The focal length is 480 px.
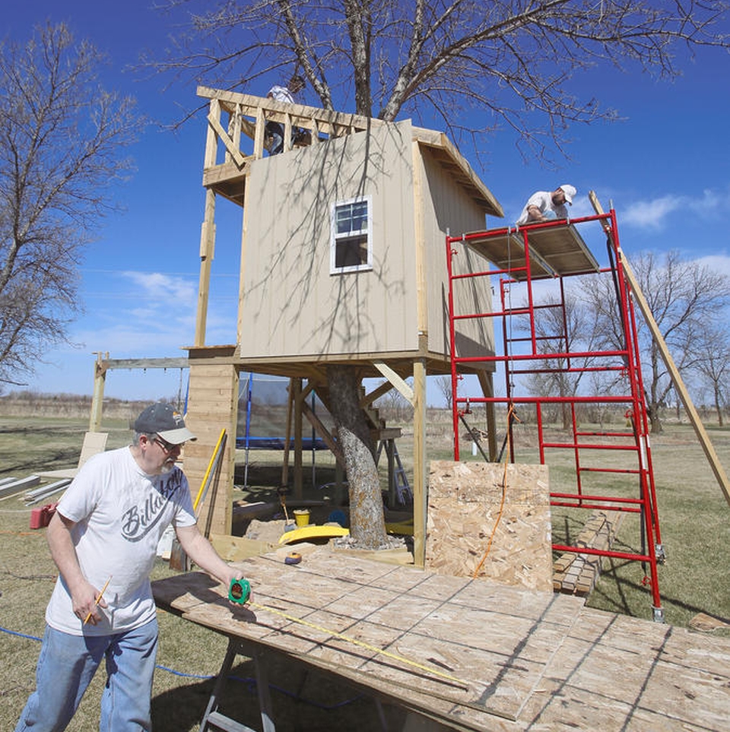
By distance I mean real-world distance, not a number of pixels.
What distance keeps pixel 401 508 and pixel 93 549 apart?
10.1 metres

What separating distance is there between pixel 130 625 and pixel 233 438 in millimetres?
5645

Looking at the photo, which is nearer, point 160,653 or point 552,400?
point 160,653

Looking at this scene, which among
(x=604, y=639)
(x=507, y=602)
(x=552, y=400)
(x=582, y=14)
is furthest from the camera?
(x=582, y=14)

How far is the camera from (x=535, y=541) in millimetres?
5023

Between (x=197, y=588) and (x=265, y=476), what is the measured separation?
14265mm

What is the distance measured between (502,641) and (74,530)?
248 cm

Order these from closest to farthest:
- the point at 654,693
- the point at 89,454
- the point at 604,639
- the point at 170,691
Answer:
the point at 654,693 < the point at 604,639 < the point at 170,691 < the point at 89,454

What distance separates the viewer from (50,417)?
49.9 metres

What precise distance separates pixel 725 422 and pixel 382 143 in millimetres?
70366

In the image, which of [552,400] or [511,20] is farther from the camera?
[511,20]

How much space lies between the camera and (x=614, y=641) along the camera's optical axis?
8.96 ft

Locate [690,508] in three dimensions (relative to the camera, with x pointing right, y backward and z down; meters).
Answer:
(7.55, -11.11, 3.32)

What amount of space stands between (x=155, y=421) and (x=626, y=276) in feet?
18.5

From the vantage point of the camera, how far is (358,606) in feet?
10.4

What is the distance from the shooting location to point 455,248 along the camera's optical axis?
28.6 feet

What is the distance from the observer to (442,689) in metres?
2.20

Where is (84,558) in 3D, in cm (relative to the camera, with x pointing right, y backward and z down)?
(-155, -264, 106)

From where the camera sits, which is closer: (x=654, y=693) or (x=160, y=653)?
(x=654, y=693)

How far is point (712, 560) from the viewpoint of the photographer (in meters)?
7.53

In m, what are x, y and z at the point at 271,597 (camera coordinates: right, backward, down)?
(-0.64, -3.28, 1.59)

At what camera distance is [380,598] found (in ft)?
11.0

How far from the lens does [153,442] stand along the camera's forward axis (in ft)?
9.23
